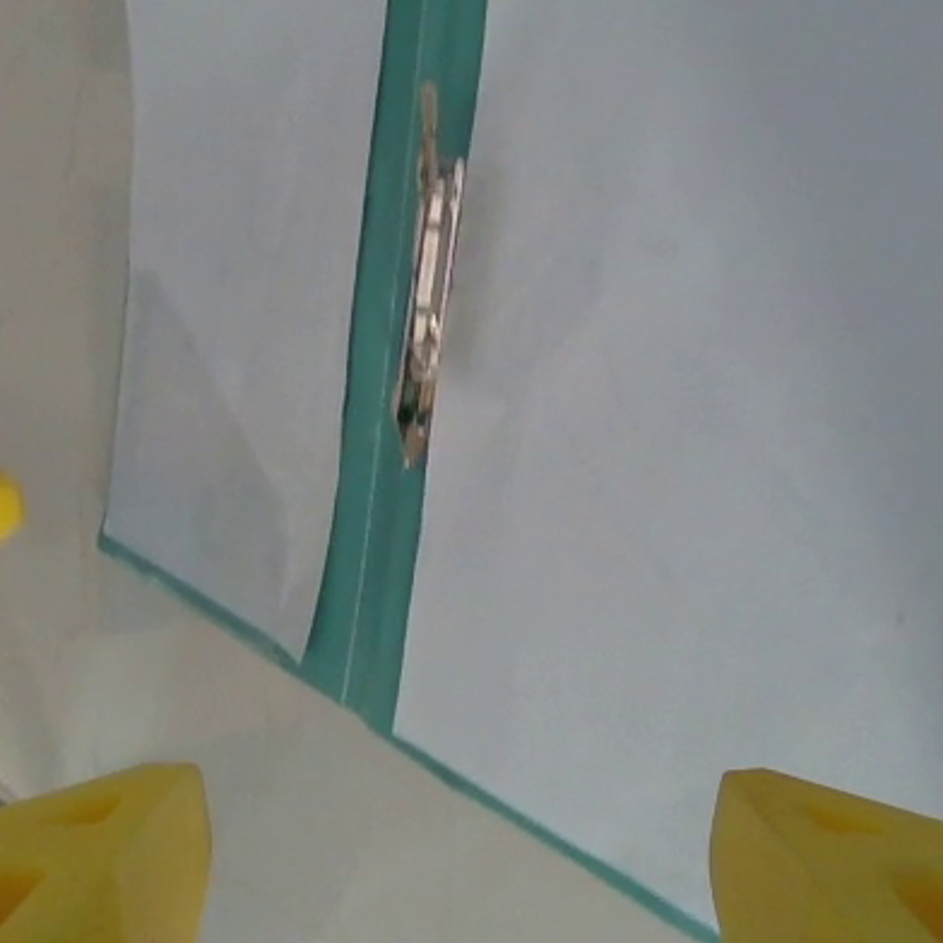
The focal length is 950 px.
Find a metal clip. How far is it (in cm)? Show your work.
Position in the image: (439, 217)
Opposite edges: (414, 463), (441, 159)
Size in pixels = √((441 - 414)² + (463 - 159)²) = 305 px
Actual size ≈ 10.6 cm
Depth = focal length × actual size / size in pixels = 950 × 10.6 / 305 = 33.0 cm
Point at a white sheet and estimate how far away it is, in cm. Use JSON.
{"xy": [833, 316], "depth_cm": 23.2}
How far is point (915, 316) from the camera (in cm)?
21.8
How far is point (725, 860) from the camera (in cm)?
9.0
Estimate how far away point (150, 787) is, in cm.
8.3
